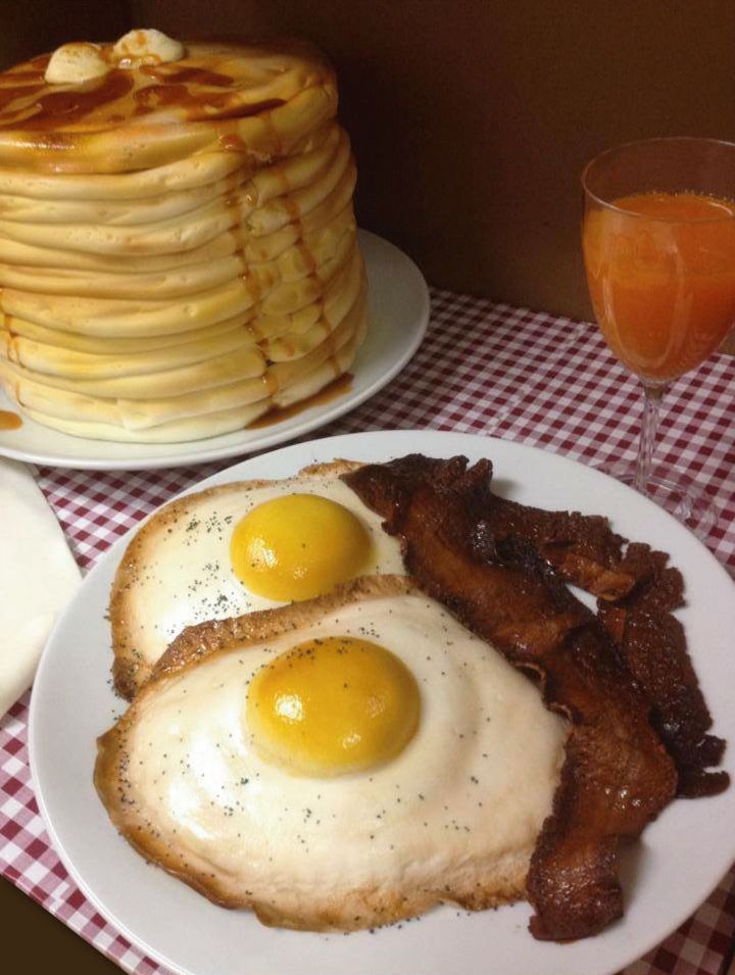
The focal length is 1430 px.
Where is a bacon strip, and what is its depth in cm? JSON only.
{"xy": [565, 676], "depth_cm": 49.9}
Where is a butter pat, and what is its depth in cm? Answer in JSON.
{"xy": [146, 48], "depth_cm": 63.0}
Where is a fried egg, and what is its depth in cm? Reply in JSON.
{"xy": [336, 760], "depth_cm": 45.6}
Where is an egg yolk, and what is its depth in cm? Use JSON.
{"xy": [332, 708], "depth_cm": 46.1}
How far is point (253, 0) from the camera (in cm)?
74.5
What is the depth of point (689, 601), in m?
0.531
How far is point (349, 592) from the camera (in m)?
0.508
